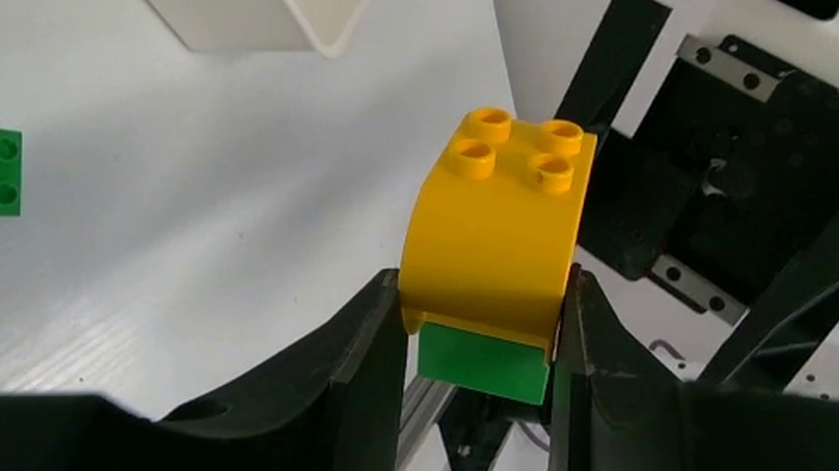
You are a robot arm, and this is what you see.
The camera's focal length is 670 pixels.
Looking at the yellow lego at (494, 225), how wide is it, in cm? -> about 3.1 cm
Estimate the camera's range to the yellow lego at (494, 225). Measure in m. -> about 0.127 m
